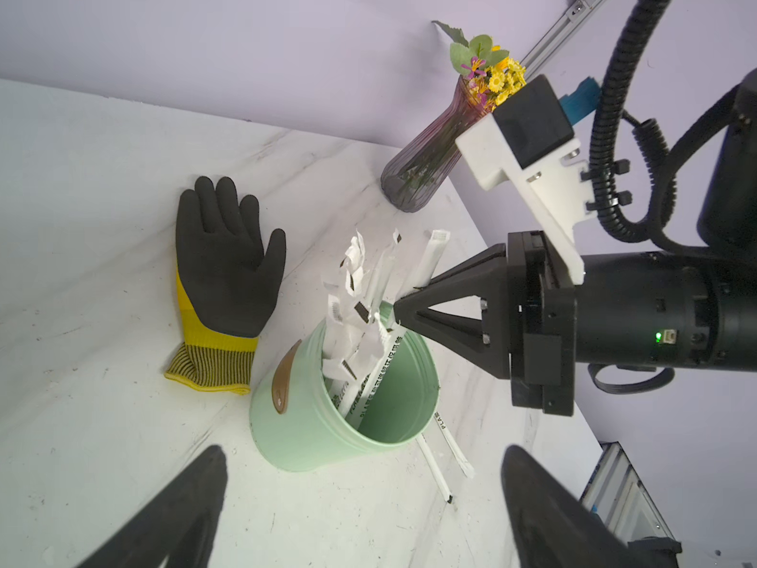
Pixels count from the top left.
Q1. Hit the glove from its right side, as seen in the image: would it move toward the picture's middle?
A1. no

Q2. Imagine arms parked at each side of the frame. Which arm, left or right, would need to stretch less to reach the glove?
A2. left

